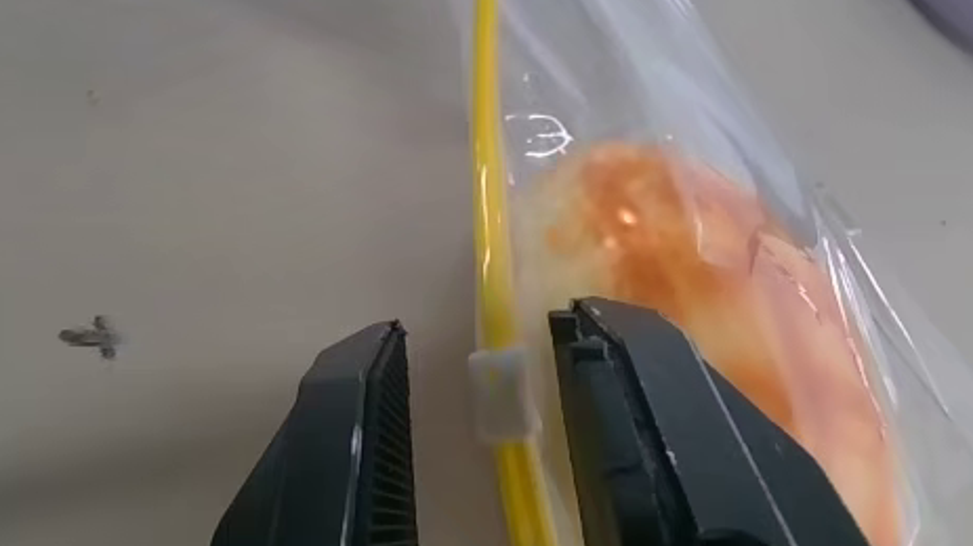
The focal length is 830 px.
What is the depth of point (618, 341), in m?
0.078
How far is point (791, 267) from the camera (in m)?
0.132
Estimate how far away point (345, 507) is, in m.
0.066
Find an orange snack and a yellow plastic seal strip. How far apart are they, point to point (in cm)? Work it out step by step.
Orange snack: pixel (639, 225), depth ~ 12.4 cm
Yellow plastic seal strip: pixel (522, 484), depth ~ 10.6 cm
Gap across the image ~ 3.9 cm
Depth gap = 12.4 - 10.6 = 1.8 cm
Total distance = sqrt(gap across the image**2 + depth gap**2) = sqrt(3.9**2 + 1.8**2) = 4.3 cm
